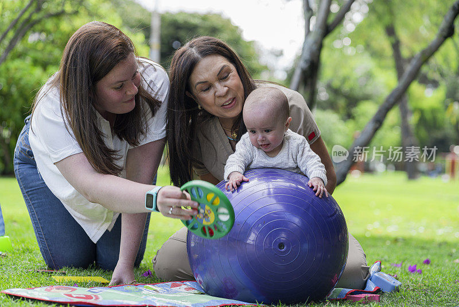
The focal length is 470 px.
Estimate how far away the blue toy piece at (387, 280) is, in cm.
345.7
